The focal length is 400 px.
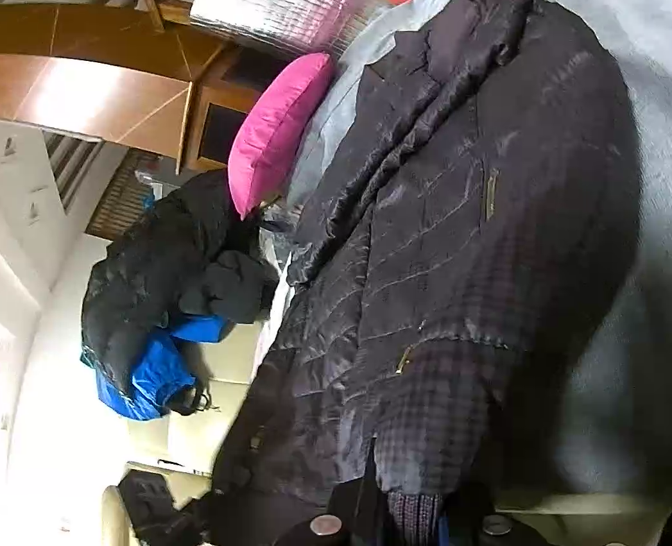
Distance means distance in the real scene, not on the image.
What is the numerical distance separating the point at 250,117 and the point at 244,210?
0.20 metres

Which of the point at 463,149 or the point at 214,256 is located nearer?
the point at 463,149

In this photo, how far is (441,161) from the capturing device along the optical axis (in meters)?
0.26

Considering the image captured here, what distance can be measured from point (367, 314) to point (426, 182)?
0.11 meters

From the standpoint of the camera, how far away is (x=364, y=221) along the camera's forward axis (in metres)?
0.38

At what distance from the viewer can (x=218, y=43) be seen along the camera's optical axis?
1.08 meters

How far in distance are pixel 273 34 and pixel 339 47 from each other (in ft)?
0.68

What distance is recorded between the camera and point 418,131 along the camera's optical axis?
0.30 meters

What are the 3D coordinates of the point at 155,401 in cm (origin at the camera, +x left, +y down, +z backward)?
(43.6, 27.9, -82.7)

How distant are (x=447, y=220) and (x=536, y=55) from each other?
11.6cm

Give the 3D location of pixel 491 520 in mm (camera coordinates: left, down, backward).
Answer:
(-33, 55, -70)

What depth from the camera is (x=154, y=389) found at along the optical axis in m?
0.83

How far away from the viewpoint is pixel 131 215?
13.556 feet

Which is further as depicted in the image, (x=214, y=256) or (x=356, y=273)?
(x=214, y=256)

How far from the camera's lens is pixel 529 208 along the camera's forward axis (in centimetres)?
12.0

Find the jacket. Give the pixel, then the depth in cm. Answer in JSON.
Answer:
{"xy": [449, 251], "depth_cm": 21.9}

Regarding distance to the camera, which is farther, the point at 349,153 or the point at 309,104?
the point at 309,104

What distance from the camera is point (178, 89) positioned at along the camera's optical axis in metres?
1.05
